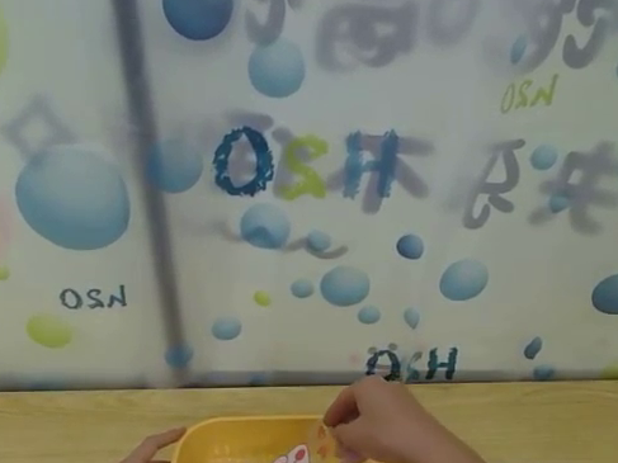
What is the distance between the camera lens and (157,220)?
65.7 centimetres

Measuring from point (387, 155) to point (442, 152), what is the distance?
0.058 metres

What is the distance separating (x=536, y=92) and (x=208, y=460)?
0.542 metres

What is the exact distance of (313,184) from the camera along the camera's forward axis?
662 mm

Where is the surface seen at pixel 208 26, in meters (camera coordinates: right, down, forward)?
(-0.093, -0.209, 0.566)

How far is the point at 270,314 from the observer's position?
74.2cm

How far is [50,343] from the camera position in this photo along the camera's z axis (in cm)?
70.5

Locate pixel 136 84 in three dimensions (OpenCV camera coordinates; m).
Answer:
(-0.164, -0.155, 0.574)

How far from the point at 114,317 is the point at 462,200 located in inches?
16.87

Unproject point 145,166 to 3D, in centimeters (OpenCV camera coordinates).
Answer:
(-17.0, -7.5, 62.1)

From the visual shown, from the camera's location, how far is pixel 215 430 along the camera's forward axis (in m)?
0.613

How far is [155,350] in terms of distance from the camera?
73.1cm

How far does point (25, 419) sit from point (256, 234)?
0.380 meters

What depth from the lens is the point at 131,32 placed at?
55.1cm

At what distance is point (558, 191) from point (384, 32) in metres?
0.276

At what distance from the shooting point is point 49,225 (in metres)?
0.637

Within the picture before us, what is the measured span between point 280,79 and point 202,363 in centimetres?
39.6

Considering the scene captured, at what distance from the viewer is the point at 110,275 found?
2.224 feet
